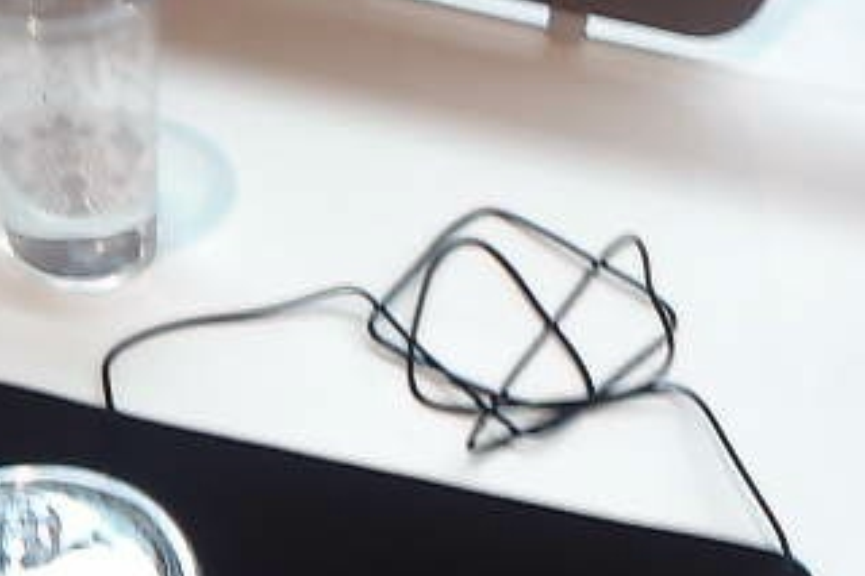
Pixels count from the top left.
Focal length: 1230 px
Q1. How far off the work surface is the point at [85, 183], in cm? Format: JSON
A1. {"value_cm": 6.4}

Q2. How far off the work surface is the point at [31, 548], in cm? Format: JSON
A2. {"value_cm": 10.9}

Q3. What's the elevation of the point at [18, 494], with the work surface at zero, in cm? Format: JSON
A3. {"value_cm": 11.2}

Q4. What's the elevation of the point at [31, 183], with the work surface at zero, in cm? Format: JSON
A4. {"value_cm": 6.5}

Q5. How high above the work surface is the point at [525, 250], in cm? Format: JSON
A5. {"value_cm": 0.0}

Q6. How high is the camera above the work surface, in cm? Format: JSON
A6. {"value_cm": 40.2}

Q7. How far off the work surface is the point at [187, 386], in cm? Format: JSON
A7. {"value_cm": 0.0}

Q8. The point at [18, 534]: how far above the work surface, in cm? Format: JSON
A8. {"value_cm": 11.0}

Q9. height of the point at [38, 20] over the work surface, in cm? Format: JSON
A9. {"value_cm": 14.5}

